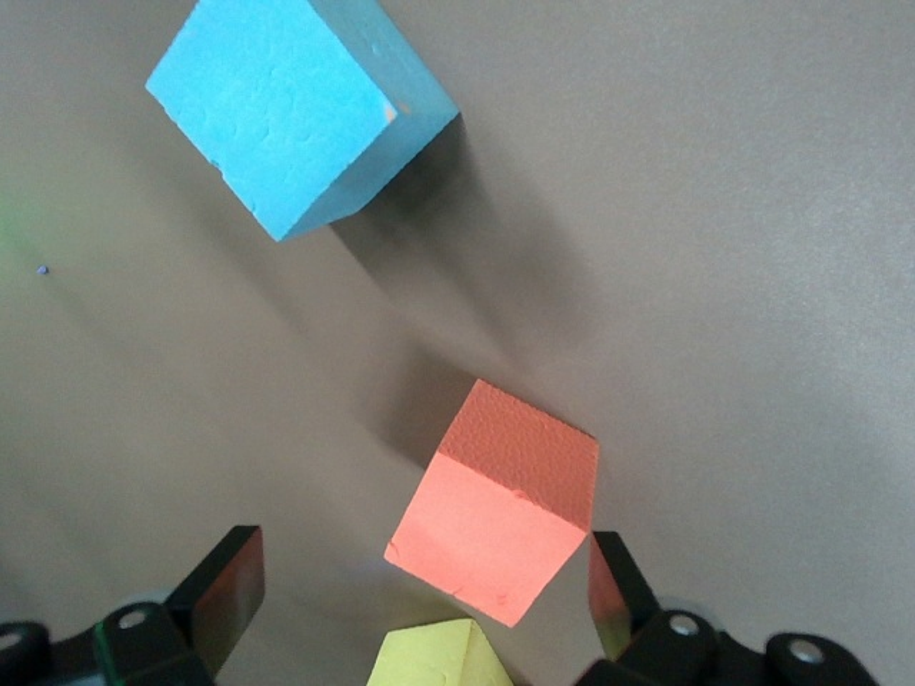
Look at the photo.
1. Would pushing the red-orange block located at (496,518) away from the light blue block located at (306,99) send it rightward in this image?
yes
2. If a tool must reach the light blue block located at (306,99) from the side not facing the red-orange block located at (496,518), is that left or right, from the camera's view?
left
